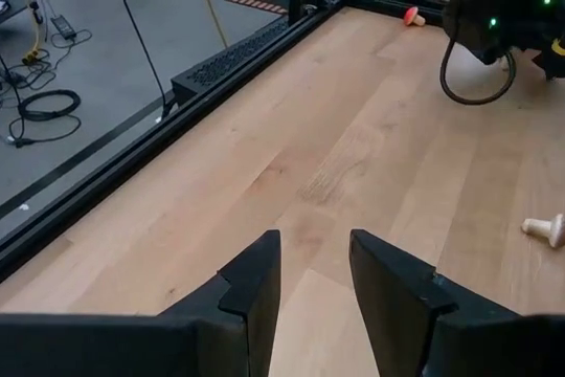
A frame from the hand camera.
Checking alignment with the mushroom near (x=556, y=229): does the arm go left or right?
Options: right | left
right
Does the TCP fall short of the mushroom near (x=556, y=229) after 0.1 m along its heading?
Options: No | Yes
Yes
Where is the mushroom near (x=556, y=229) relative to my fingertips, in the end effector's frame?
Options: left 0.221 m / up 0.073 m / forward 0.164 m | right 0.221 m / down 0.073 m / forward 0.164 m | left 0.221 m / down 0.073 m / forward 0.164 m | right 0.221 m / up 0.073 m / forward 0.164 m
right 0.221 m / down 0.073 m / forward 0.164 m
